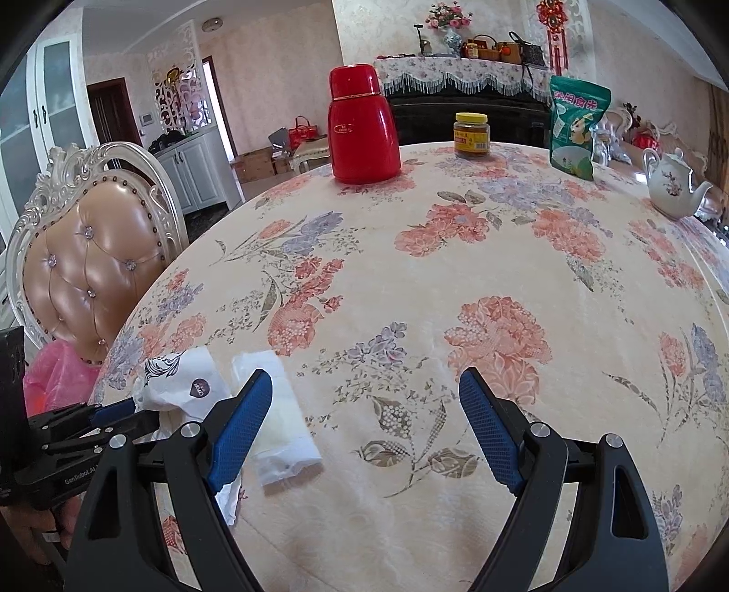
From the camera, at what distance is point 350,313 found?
10.02 inches

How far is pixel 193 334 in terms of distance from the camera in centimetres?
26.1

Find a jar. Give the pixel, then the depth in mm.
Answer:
[472, 135], 517 mm

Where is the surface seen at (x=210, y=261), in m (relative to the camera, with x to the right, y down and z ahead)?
(-0.233, -0.059, 0.372)

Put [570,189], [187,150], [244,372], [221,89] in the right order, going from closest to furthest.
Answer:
[244,372] < [570,189] < [187,150] < [221,89]

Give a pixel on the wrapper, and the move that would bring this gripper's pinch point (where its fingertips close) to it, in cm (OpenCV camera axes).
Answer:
(187, 383), offset (-11.6, 1.6, 1.9)

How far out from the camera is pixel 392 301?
0.26 m

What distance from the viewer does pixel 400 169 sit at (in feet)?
1.76

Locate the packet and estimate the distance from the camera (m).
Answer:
(278, 424), 0.156 m

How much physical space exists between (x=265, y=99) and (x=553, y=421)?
4193 millimetres

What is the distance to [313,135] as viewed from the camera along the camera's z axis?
10.367 ft

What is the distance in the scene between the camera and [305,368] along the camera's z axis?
216 mm

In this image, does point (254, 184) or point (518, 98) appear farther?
point (254, 184)

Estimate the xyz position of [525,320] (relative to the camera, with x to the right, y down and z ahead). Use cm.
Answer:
(13.9, 1.7, 21.8)

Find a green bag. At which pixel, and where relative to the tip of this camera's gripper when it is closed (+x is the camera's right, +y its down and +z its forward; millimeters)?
[577,125], offset (463, -422, 264)

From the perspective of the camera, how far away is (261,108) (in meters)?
2.97

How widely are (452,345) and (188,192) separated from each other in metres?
3.34

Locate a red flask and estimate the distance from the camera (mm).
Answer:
(362, 125), 425 mm

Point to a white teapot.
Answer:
[675, 187]

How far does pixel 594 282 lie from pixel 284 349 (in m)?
0.33

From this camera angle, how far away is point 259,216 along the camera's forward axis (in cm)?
46.0

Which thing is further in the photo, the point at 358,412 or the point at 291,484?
the point at 358,412

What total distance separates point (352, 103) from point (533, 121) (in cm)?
222.4
